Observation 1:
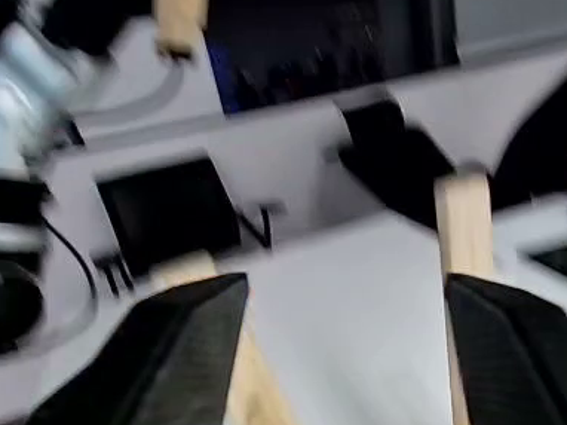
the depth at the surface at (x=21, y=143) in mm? ~384 millimeters
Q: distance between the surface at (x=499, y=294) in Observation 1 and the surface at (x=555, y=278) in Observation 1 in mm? ~669 millimeters
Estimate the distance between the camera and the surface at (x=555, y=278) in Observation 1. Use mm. ~627 millimeters
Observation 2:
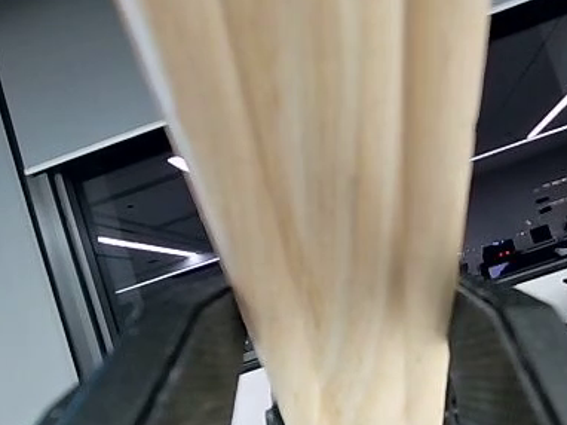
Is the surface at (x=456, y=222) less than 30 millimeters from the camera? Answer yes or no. No
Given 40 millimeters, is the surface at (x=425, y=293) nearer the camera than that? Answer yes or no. No
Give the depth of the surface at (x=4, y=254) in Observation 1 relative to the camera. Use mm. ~371 millimeters
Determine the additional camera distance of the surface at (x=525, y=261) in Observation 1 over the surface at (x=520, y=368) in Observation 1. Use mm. ~639 millimeters
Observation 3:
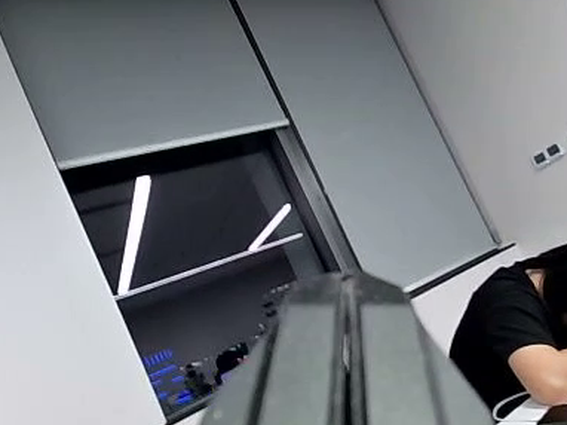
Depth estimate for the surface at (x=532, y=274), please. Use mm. ~1086 millimeters
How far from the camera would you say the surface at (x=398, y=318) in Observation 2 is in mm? ~83 millimeters
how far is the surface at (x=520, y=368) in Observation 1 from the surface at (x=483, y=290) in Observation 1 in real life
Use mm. ~21 millimeters
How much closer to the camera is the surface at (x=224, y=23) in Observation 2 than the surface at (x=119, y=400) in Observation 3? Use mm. 1603 millimeters
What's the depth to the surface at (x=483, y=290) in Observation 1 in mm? ~79 millimeters
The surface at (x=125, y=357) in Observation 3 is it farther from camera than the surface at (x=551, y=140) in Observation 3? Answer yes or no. No
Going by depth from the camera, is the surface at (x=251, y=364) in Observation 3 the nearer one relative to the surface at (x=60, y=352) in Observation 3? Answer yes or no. Yes
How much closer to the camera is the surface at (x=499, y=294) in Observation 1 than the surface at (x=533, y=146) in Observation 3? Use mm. 2303 millimeters
